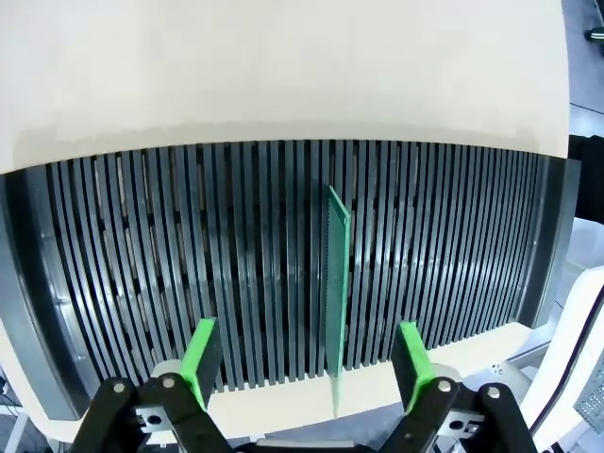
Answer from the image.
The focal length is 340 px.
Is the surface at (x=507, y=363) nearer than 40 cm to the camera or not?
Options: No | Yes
No
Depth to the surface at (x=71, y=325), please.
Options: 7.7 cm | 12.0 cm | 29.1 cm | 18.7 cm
18.7 cm
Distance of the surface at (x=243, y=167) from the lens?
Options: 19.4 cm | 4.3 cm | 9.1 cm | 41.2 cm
19.4 cm
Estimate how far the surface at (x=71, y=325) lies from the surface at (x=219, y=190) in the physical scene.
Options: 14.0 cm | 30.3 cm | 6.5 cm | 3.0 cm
14.0 cm
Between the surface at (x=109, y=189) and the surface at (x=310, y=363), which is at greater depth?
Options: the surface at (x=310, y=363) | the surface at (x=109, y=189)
the surface at (x=310, y=363)
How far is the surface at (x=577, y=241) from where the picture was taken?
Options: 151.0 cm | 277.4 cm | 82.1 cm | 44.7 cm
151.0 cm
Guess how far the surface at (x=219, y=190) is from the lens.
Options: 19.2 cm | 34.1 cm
19.2 cm
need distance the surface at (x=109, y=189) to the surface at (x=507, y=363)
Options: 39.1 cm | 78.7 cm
78.7 cm
